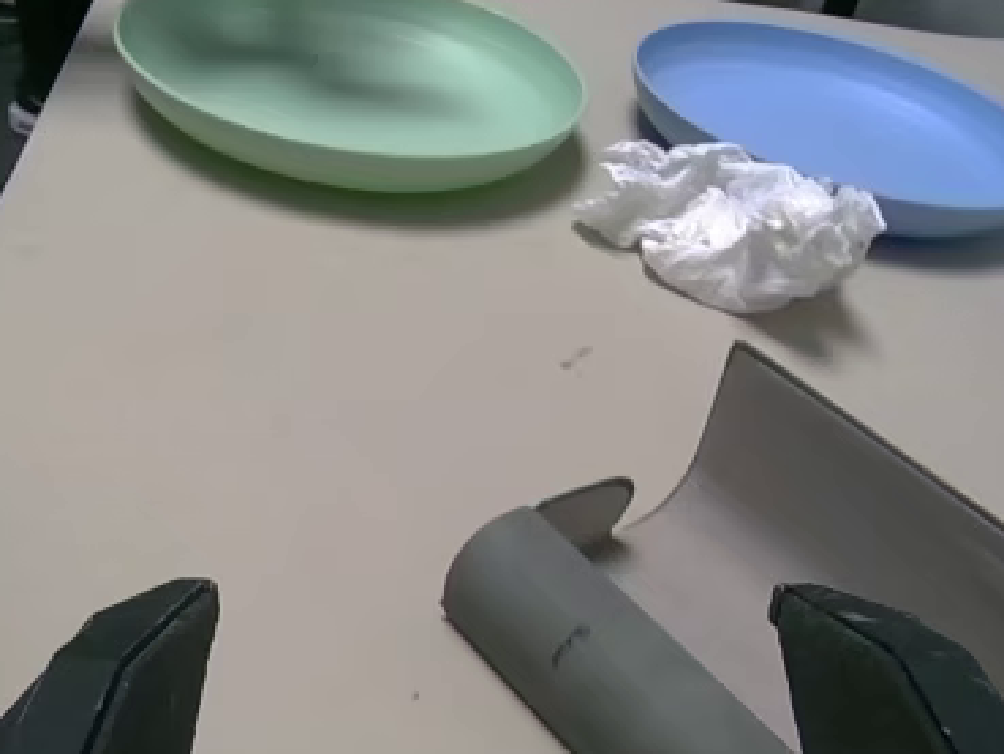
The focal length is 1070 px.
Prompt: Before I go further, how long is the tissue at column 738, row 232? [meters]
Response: 0.090 meters

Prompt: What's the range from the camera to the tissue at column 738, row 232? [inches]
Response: 14.4 inches

